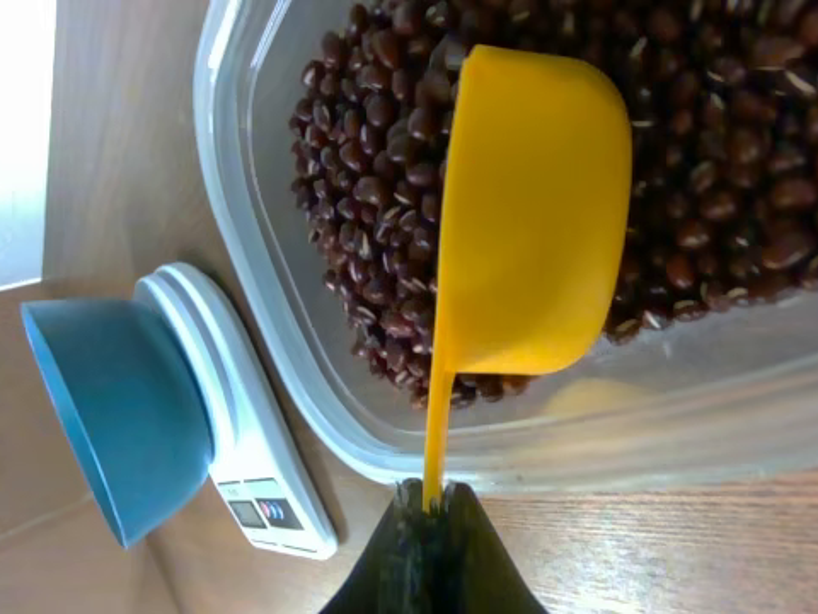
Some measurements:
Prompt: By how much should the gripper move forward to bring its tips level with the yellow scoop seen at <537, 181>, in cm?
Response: around 2.1 centimetres

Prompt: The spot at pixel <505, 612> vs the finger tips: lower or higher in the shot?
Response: lower

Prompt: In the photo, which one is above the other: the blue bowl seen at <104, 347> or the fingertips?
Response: the blue bowl seen at <104, 347>

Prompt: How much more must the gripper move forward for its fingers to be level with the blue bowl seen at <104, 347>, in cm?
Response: around 20.0 centimetres

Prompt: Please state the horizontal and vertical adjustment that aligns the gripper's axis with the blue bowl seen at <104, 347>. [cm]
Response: 19.3 centimetres to the left; 7.9 centimetres down

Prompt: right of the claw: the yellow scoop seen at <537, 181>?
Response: yes

